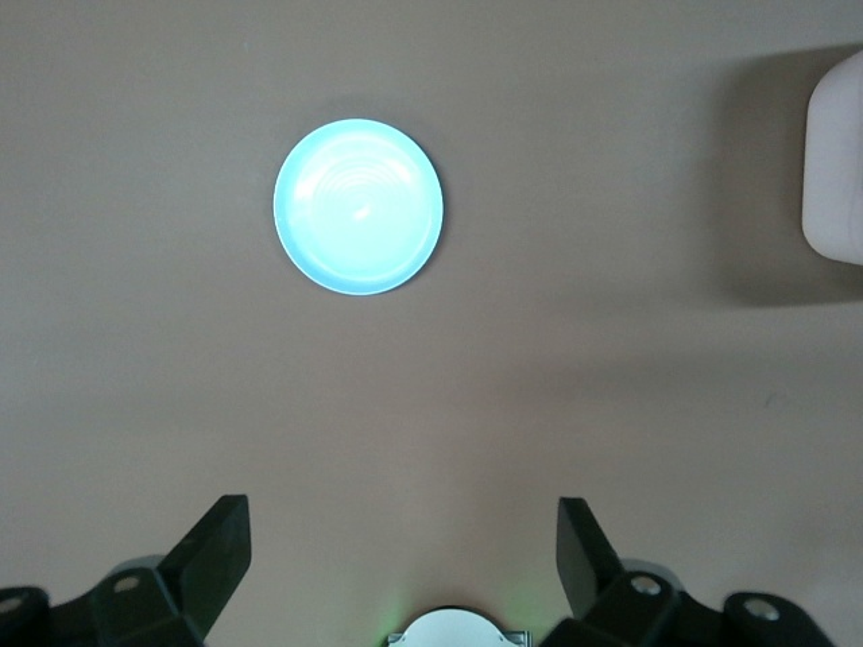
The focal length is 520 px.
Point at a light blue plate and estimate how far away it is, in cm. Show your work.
Location: (358, 198)
Edge pixels: (358, 119), (358, 294)
Size in the image = 294 - 119 = 175 px
True size ≈ 18.6 cm
Depth = focal length × true size / size in the image = 520 × 18.6 / 175 = 55.3 cm
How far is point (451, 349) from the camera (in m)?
0.606
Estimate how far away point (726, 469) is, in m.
0.611
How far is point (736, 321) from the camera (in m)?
0.574
